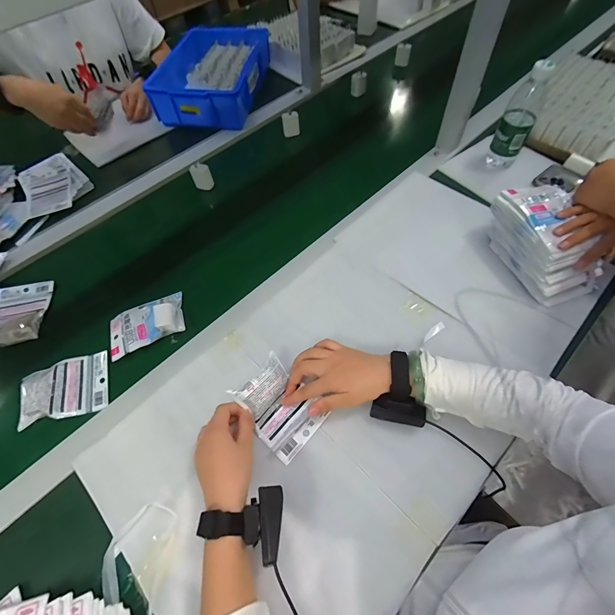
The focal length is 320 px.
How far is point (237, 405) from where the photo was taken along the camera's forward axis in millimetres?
446

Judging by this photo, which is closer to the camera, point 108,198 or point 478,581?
point 478,581

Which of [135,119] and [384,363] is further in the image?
[135,119]

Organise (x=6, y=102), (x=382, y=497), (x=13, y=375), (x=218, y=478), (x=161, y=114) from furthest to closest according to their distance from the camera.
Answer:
(x=161, y=114), (x=6, y=102), (x=13, y=375), (x=382, y=497), (x=218, y=478)

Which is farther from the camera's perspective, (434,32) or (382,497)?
(434,32)

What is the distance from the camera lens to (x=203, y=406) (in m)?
0.484

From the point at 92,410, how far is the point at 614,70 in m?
1.297

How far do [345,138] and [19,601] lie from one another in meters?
1.160

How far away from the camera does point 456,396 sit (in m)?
0.402

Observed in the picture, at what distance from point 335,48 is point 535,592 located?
122.2cm

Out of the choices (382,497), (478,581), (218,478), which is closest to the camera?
(478,581)

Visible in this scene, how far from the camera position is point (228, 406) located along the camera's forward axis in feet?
1.430

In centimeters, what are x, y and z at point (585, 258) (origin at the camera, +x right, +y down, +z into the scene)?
(41.7, -7.3, 48.7)

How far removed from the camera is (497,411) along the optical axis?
0.383 m

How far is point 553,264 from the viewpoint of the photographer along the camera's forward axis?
1.605ft

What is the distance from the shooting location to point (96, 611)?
0.359 metres

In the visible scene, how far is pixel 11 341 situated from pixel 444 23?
4.604 ft

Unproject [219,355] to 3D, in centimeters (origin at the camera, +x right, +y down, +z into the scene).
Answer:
(-14.0, 7.6, 51.8)

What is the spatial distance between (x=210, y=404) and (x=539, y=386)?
0.434 meters

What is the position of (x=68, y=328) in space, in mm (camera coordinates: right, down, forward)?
(-455, 39, 615)

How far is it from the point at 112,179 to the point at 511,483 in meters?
1.250

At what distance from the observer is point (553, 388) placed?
378mm

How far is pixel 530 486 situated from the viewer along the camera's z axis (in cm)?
76.9
